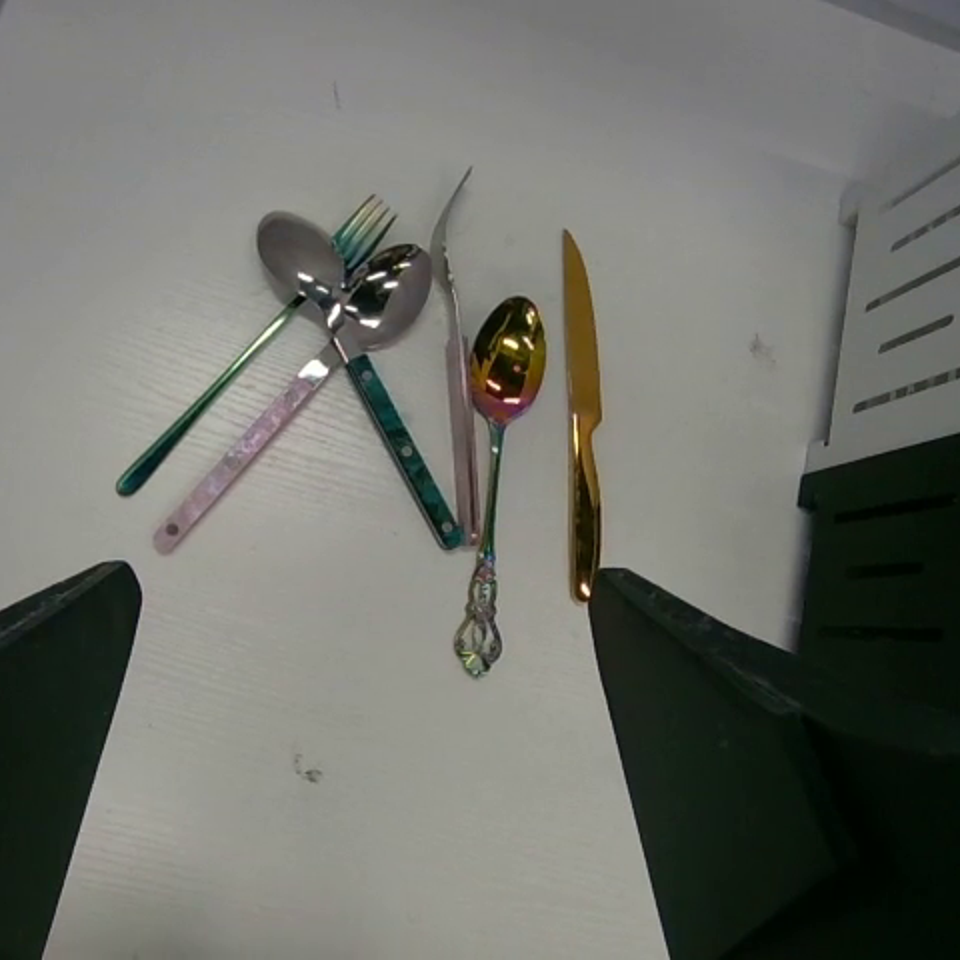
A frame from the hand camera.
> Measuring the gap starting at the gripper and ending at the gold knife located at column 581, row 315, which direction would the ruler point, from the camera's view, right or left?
right
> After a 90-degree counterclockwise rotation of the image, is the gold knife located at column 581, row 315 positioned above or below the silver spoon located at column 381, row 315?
above
